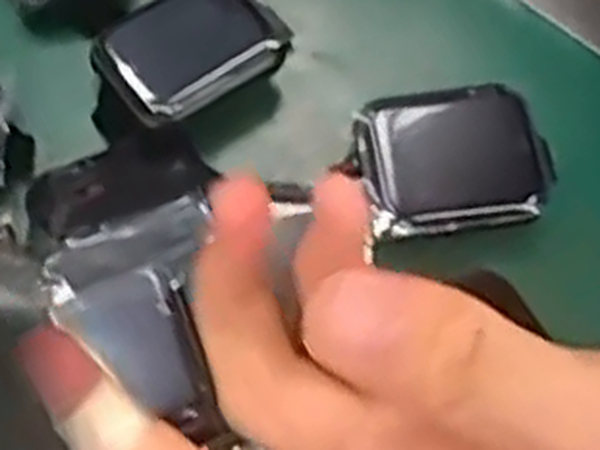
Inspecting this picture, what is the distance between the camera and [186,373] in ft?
0.82

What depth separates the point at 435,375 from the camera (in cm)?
16.8

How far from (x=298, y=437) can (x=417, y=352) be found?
53mm

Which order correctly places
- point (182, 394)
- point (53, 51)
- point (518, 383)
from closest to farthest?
1. point (518, 383)
2. point (182, 394)
3. point (53, 51)

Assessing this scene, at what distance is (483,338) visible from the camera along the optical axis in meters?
0.17

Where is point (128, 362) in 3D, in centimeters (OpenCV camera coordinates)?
(-3.9, 3.1, 24.8)

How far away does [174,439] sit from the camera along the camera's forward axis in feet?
0.71

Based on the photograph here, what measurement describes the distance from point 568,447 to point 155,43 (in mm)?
153

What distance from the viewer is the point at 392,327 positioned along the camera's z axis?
6.63 inches

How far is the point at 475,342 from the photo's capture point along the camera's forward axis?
168 millimetres

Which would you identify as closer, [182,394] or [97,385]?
[97,385]

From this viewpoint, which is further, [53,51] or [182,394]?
[53,51]

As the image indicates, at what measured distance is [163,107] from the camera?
0.868ft

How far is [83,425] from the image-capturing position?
0.690ft

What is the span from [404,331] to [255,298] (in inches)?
1.85

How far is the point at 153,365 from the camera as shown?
0.25m

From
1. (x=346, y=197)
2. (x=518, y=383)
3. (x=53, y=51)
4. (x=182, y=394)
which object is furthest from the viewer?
(x=53, y=51)

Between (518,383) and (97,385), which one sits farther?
(97,385)

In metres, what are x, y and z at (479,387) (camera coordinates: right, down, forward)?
(0.026, 0.024, 0.167)

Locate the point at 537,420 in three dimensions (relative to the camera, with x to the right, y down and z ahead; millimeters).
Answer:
(34, 28, 164)

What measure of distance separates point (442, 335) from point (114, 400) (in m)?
0.07

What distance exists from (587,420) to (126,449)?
90mm

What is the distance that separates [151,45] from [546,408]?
5.84 inches
